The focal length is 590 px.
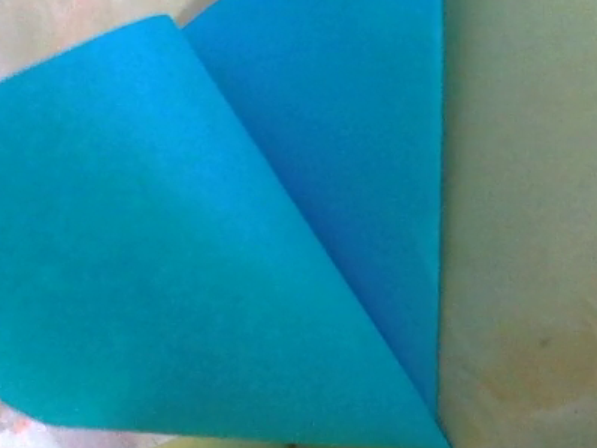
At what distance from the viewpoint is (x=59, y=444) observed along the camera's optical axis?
260 mm

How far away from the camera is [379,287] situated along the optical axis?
6.6 cm

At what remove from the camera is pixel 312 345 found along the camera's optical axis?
0.062 metres

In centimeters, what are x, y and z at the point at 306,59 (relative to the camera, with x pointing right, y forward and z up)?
(0.1, 6.0, 1.7)

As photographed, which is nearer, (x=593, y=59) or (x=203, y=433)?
(x=593, y=59)

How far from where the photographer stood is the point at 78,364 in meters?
0.062

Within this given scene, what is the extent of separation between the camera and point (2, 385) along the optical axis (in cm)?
6.3

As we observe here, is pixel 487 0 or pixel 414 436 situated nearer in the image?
pixel 487 0

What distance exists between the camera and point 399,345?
0.226 ft

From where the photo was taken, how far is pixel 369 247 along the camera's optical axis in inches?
2.53

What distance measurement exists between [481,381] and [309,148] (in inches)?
1.27

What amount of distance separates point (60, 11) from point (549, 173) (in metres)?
0.100

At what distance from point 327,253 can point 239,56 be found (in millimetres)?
24

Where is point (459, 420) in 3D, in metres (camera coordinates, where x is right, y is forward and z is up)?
(0.019, 0.071, -0.023)

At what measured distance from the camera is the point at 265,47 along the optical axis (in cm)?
6.3

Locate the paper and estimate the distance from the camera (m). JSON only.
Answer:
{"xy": [173, 242], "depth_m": 0.056}

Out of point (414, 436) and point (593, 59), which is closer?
point (593, 59)
